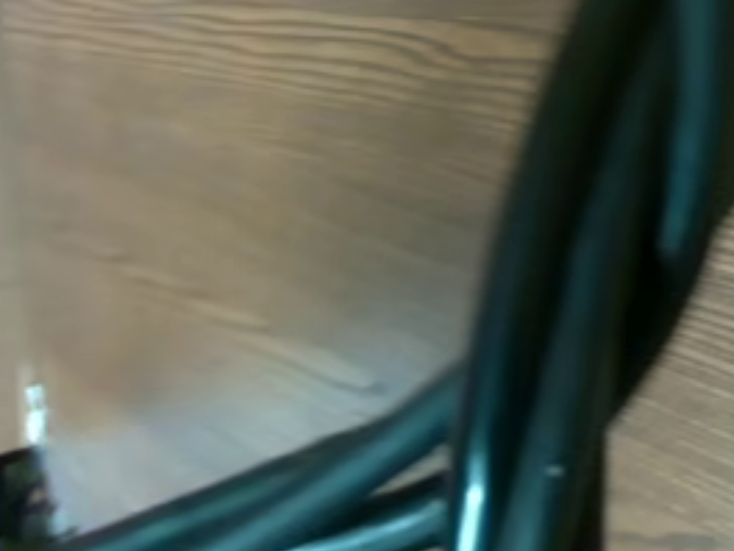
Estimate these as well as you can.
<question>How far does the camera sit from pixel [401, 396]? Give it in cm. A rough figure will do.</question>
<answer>42</answer>
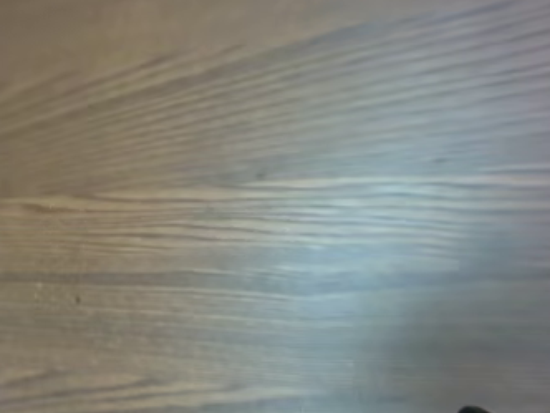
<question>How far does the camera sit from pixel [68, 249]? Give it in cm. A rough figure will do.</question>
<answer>48</answer>
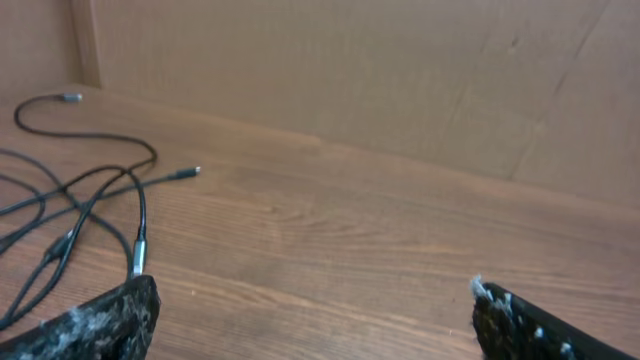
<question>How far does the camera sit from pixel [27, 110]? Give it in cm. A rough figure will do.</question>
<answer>51</answer>
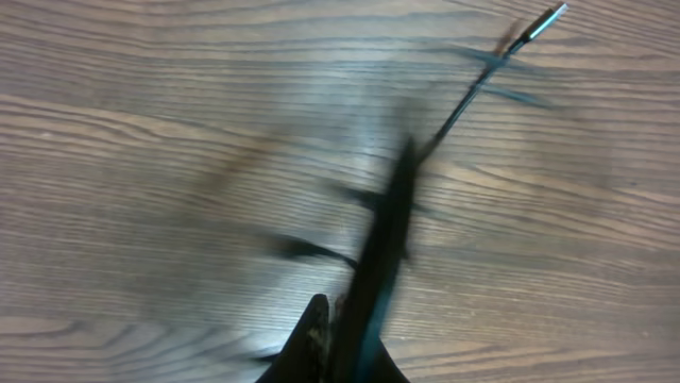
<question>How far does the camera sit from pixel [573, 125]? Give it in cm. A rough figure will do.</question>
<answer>30</answer>
